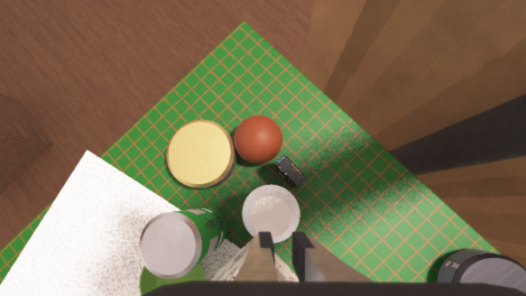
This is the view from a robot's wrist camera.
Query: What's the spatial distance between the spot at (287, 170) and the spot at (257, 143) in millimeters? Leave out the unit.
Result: 44
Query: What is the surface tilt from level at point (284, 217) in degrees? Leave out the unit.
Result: 0
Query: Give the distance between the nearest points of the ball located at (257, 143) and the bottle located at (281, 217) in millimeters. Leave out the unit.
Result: 31
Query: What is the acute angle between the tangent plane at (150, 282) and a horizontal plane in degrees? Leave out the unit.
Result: 50
